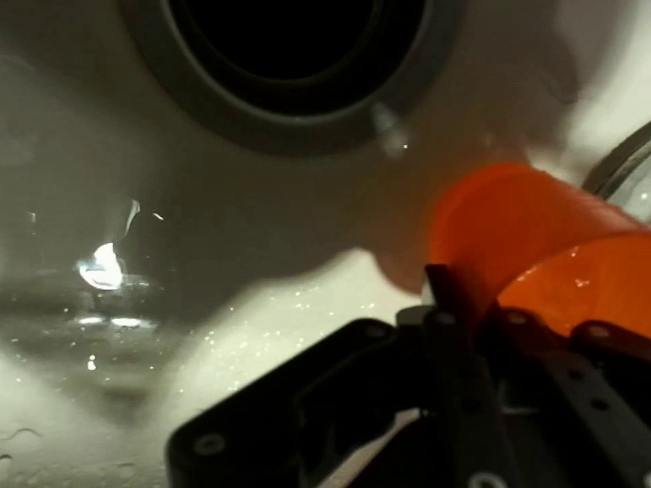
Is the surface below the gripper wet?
Yes, there are water droplets and shiny wet patches on it.

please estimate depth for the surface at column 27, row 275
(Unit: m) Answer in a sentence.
I'd say 0.17 metres.

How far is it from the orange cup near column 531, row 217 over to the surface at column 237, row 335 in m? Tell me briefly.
0.12 metres or so.

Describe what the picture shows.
A black gripper is at an orange cup over a wet, pale sink with a dark round drain opening.

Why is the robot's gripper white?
It isn't white; it's black.

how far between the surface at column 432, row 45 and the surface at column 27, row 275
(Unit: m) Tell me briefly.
Roughly 0.16 metres.

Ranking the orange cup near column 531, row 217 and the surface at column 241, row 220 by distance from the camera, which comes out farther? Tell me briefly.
The surface at column 241, row 220.

